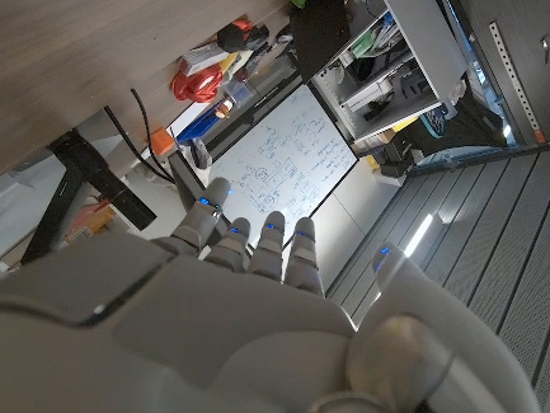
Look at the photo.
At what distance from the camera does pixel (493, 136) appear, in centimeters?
Estimated at 142.2 cm.
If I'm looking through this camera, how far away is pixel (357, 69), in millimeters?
Pixel (357, 69) sits about 1739 mm away.
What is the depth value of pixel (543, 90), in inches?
Estimated at 45.8 in.
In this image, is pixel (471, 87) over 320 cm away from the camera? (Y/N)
N
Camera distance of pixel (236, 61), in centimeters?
Maybe 76.5 cm.
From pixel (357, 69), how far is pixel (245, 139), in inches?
Approximately 32.7 in.
